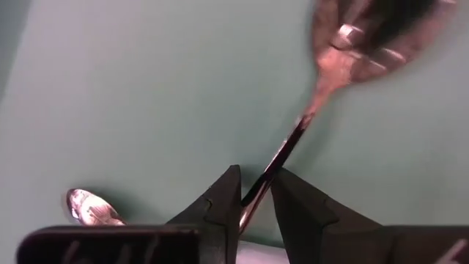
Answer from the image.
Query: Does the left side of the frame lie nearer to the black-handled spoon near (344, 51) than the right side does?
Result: no
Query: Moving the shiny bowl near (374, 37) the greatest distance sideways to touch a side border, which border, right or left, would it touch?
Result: left
